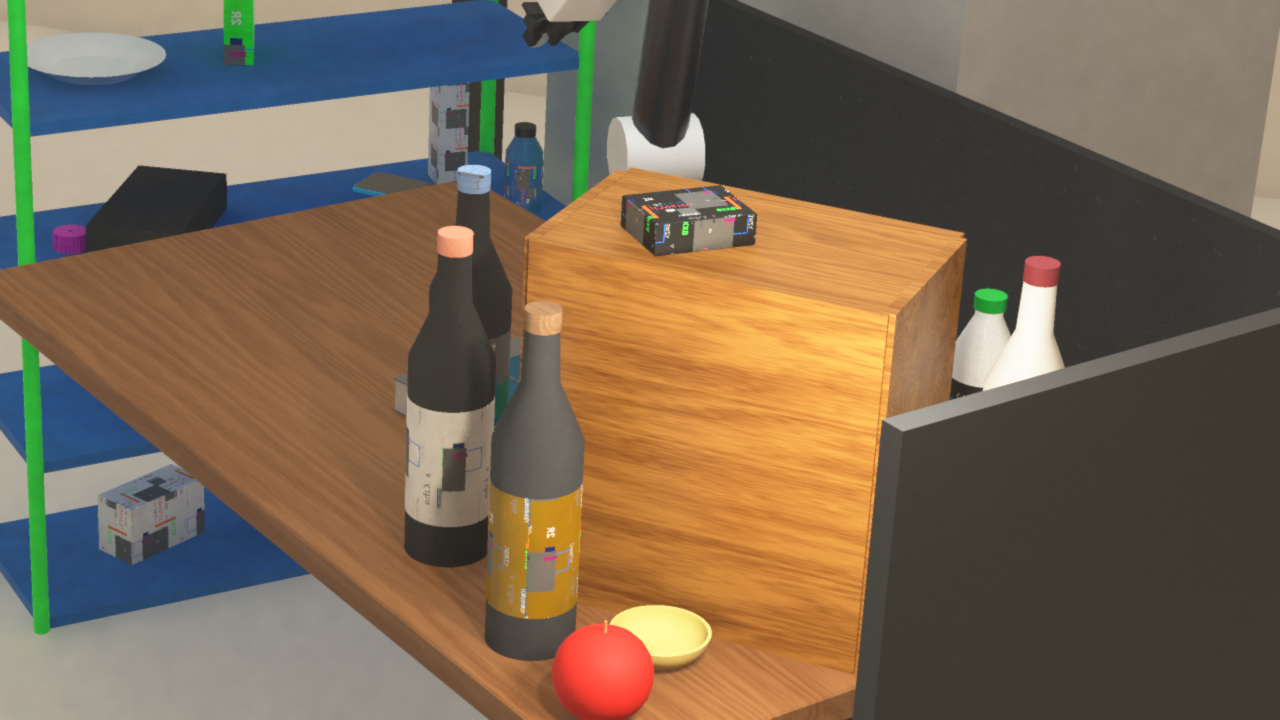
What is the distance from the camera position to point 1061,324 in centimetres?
301.0

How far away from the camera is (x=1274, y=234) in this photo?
274.1 cm

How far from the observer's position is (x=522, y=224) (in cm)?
317.4

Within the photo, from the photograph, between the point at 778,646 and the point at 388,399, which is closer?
the point at 778,646

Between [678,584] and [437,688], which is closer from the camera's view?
[678,584]

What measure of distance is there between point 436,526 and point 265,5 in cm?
360.8

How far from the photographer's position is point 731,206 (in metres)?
2.26

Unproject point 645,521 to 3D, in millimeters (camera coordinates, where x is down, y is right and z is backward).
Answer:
(136, 5, -2302)

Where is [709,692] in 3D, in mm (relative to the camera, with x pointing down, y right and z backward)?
(271, 57, -2235)

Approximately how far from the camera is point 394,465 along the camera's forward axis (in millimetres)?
2584

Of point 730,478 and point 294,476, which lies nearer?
point 730,478

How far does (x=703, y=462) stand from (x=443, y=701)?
133.2cm

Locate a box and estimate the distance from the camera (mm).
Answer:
(688,220), 2230 mm

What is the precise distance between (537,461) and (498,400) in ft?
1.12

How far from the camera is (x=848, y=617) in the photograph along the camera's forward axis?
225.6 cm

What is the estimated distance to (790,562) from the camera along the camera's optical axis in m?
2.26

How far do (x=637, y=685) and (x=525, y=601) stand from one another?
142 mm

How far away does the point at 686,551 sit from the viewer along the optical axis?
2296 millimetres

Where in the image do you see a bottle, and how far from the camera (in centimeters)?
(449, 418), 234.7 centimeters
